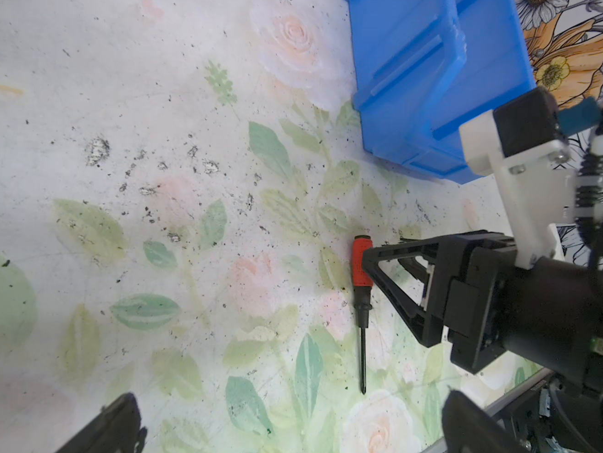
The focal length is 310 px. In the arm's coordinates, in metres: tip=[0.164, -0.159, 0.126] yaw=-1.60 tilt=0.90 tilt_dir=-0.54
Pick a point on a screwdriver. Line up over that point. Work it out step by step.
Screwdriver: pixel (362, 304)
Spot straight below the gripper: (189, 376)
Gap right in the picture ≈ 0.136 m
Gap up in the picture ≈ 0.045 m
Picture right, in the arm's axes = (cos(yaw), sin(yaw)) = (cos(-1.60), sin(-1.60)) = (-0.029, -1.000)
Picture up, in the arm's axes = (-sin(yaw), cos(yaw)) = (1.000, -0.029)
Move = gap right · picture right + gap up · picture up = 0.136 · (-0.029, -1.000) + 0.045 · (1.000, -0.029) = (0.041, -0.137) m
New position = tip + move = (0.164, -0.159) + (0.041, -0.137) = (0.205, -0.296) m
Length of the move = √(0.041² + (-0.137)²) = 0.143 m
Lined up before the move (within 0.02 m)? 0.143 ≥ 0.02, so no
